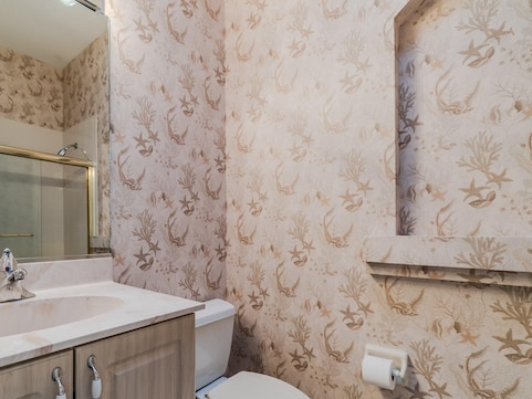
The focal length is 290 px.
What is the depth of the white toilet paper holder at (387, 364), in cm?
112.6
